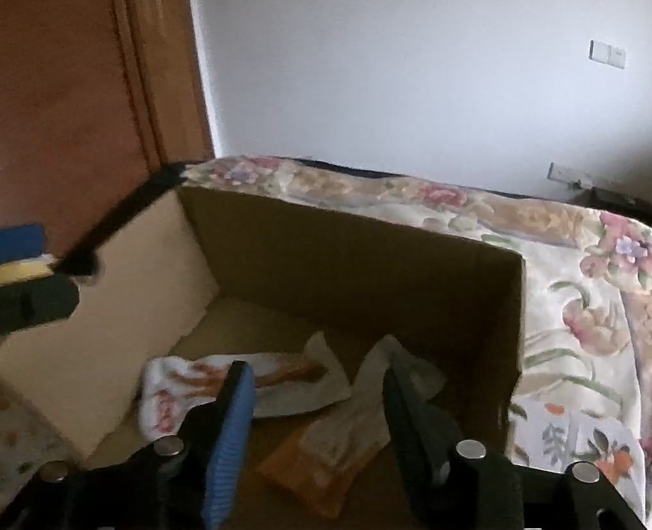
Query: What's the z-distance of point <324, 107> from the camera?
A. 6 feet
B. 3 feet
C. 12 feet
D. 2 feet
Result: A. 6 feet
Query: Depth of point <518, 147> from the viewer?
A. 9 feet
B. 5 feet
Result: B. 5 feet
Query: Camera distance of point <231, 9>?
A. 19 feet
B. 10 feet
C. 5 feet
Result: C. 5 feet
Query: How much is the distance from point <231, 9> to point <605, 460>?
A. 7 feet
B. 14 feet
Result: A. 7 feet
